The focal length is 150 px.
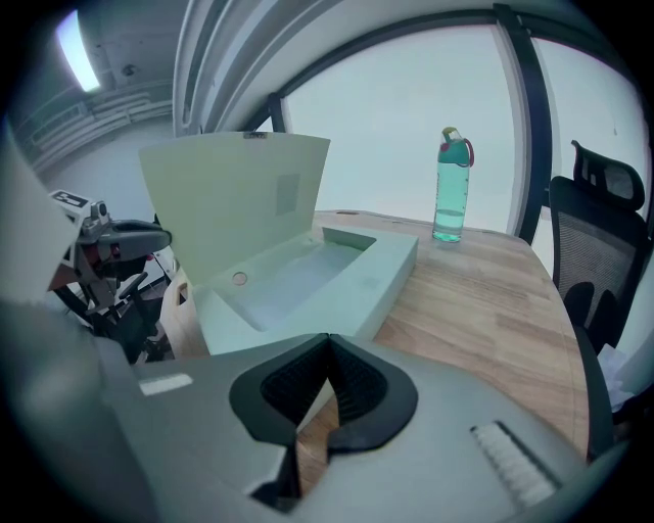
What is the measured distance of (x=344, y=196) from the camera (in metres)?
1.071

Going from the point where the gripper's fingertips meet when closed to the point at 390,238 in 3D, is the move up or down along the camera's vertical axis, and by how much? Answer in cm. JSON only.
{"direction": "up", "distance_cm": 8.7}

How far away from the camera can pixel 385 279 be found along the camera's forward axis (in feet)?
0.546

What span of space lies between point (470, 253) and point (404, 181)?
2.068 ft

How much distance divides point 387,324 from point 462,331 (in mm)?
95

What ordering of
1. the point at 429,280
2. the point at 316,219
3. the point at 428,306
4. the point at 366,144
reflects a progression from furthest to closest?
1. the point at 366,144
2. the point at 316,219
3. the point at 429,280
4. the point at 428,306

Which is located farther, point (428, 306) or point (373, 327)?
point (428, 306)

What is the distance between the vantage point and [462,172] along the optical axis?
25.0cm

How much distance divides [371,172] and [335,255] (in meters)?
0.783

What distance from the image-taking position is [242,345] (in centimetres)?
11.9

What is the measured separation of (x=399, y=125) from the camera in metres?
0.606

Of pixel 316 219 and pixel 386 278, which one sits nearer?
pixel 386 278

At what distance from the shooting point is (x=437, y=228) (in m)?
0.344

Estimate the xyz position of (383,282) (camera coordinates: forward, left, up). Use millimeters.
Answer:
(163, -59, -27)

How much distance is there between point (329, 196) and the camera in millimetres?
1171

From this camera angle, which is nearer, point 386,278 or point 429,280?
point 386,278

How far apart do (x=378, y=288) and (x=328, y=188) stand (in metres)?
1.139

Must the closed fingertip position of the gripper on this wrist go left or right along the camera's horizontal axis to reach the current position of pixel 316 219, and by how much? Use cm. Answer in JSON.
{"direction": "left", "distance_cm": 5.8}

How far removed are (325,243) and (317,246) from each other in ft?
0.070

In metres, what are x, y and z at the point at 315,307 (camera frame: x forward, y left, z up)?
(0.144, 0.015, -0.048)

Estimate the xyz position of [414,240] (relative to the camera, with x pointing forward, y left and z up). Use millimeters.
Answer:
(239, -142, 30)

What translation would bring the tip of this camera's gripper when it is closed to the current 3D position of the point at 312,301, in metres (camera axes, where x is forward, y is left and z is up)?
(0.042, 0.011, 0.009)

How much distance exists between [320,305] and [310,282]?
11.6 cm

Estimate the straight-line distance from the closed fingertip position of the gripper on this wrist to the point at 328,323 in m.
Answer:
0.028

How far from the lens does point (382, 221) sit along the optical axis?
540mm

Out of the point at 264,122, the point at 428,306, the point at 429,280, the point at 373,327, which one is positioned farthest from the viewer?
the point at 264,122

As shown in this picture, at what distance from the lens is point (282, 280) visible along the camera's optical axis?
0.264 meters
